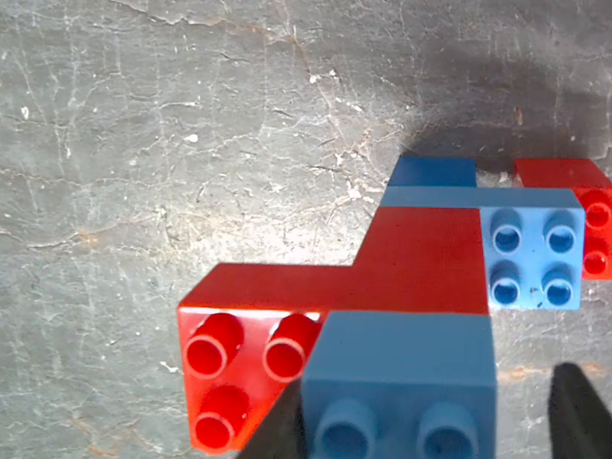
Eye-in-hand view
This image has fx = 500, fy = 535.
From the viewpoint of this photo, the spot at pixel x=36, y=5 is 225 mm away.
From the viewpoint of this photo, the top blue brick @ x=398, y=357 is 86 mm away.
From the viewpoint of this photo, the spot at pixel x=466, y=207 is 146 mm away.
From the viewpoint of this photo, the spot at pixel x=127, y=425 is 287 mm away.
